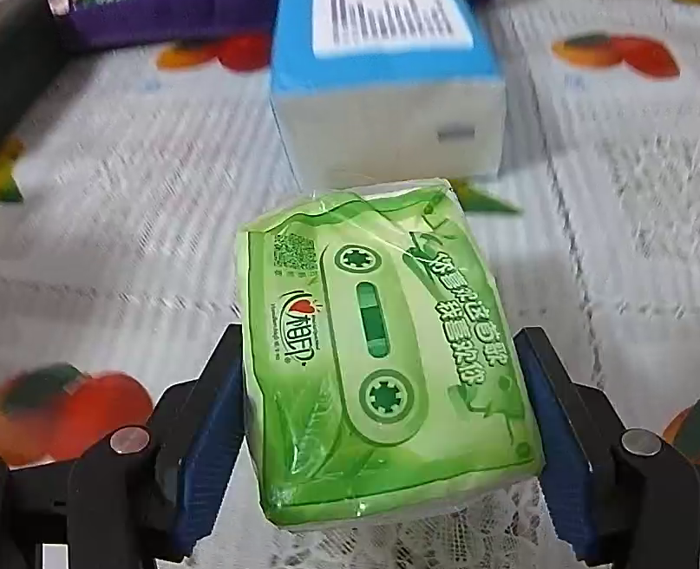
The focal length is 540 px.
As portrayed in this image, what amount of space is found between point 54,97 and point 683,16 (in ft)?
1.49

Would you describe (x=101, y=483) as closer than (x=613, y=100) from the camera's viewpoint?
Yes

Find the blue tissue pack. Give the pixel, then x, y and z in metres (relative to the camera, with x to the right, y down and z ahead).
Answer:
(384, 62), at (0.012, -0.081, 0.185)

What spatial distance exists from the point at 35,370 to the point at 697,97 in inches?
14.06

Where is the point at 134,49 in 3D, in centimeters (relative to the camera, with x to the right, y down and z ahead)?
(-15.0, -15.4, 31.7)

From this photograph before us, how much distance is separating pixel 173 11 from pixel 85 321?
21.2cm

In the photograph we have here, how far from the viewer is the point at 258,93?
0.28 metres

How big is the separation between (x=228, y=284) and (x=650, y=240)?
0.17m

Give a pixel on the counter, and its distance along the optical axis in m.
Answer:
(679, 219), 0.199 m

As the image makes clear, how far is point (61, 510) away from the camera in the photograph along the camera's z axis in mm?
71

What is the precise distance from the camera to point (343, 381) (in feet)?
0.33

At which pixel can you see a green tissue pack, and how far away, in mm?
(384, 357), 102 mm

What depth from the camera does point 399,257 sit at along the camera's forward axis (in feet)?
0.37

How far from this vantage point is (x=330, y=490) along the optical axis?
0.301ft

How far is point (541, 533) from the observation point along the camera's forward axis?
13.9 cm

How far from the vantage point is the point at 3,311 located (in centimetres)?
20.1

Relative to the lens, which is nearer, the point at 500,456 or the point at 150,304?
the point at 500,456

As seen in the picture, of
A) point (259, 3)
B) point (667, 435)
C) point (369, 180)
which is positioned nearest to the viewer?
point (667, 435)

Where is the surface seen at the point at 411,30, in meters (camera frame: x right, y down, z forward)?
(0.024, -0.101, 0.195)

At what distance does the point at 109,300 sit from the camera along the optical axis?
0.660 ft
